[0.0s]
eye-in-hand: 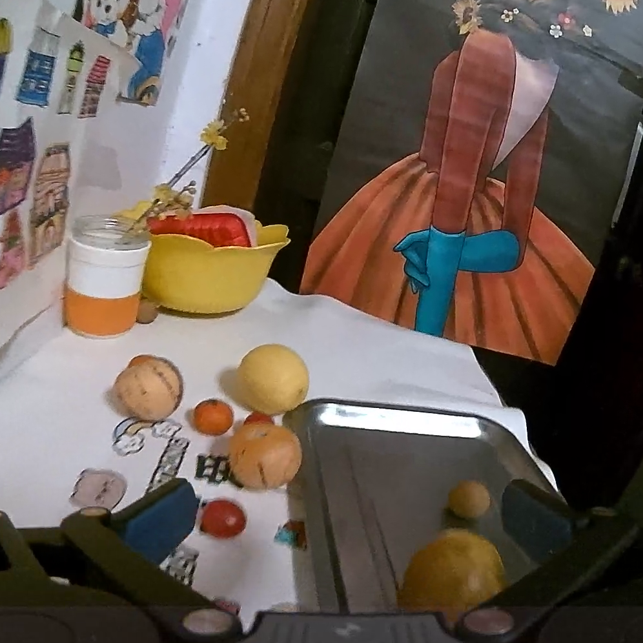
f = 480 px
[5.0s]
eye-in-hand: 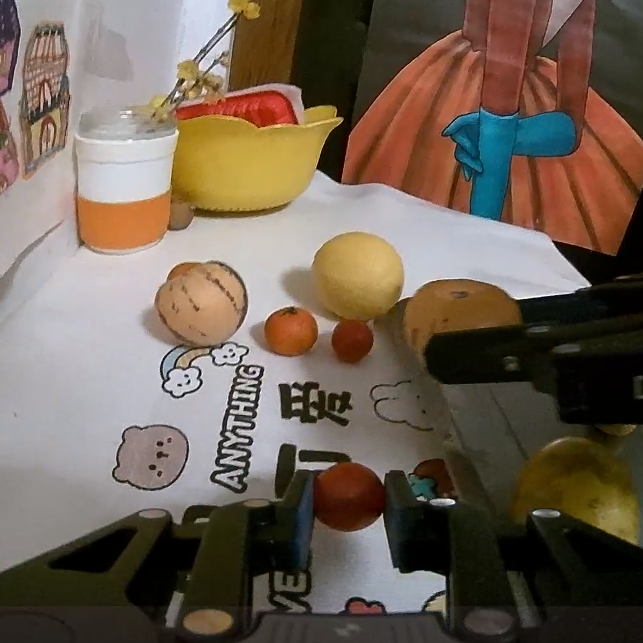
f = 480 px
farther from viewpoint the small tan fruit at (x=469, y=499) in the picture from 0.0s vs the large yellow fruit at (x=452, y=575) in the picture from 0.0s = small tan fruit
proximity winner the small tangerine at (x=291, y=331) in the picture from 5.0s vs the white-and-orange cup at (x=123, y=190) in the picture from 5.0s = small tangerine
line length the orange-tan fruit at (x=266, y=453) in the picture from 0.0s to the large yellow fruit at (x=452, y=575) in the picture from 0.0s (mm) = 138
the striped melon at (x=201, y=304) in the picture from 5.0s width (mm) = 49
